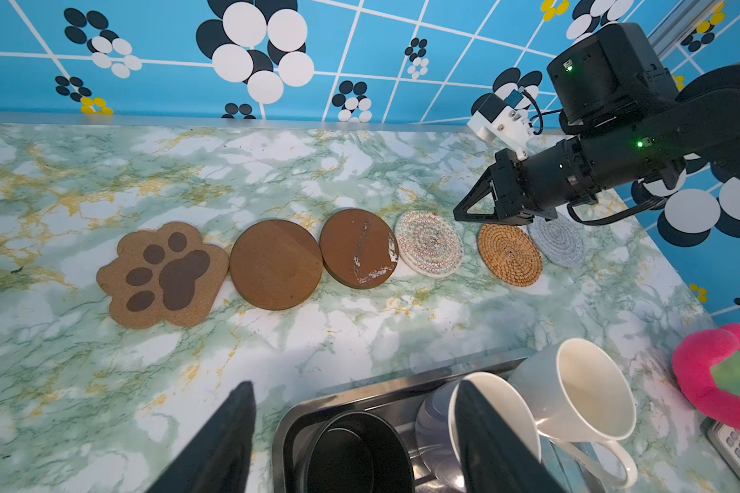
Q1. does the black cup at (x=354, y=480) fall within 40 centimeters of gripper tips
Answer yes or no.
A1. Yes

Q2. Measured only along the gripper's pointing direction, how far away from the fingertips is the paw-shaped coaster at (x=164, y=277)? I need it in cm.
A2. 22.4 centimeters

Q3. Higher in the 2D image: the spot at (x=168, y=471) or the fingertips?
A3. The fingertips

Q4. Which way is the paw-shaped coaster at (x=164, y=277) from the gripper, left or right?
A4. Left

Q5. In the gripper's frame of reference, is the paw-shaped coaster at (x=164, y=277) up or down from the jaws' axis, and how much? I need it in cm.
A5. Down by 12.6 centimeters

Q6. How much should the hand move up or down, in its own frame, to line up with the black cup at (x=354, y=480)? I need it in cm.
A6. Down by 24.6 centimeters

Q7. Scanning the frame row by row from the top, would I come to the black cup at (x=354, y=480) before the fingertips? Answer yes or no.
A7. No

